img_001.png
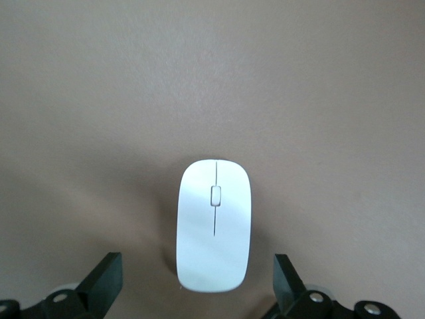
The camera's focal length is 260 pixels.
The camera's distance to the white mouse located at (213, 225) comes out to 8 in.
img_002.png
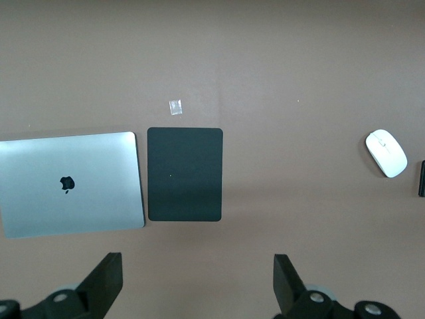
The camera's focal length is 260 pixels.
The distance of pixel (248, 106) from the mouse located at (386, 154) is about 13 in.
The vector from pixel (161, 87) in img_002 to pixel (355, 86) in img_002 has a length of 17 in.
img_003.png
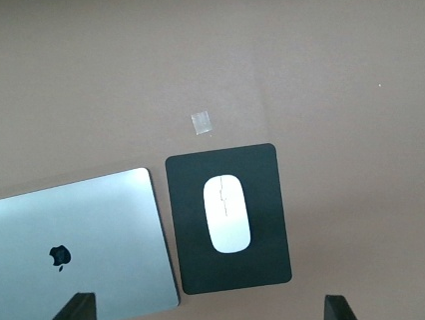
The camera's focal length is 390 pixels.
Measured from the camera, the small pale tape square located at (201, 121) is 22 in away.
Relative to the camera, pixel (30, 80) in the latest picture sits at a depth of 23 in.
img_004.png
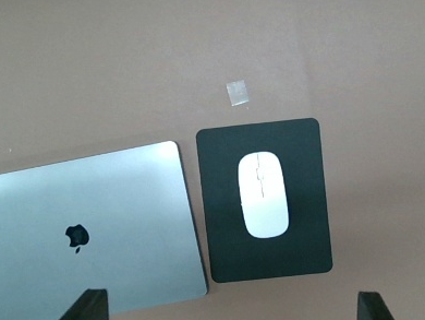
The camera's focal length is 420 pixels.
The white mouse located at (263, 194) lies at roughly 21 in from the camera.
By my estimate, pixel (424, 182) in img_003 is 22 in from the camera.
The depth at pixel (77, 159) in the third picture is 23 in.
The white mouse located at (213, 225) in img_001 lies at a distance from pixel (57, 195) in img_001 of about 5 in.
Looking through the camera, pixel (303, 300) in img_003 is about 22 in away.
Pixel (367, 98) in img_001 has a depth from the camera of 9 in.
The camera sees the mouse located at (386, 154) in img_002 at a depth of 22 in.
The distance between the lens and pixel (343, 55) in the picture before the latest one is 22 in.
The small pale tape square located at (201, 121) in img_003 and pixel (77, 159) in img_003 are 8 in apart.
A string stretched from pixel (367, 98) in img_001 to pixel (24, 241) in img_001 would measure 12 in.
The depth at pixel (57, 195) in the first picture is 8 in.
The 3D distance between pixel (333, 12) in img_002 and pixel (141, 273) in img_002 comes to 28 in.
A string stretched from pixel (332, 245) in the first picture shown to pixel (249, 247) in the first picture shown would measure 3 in.
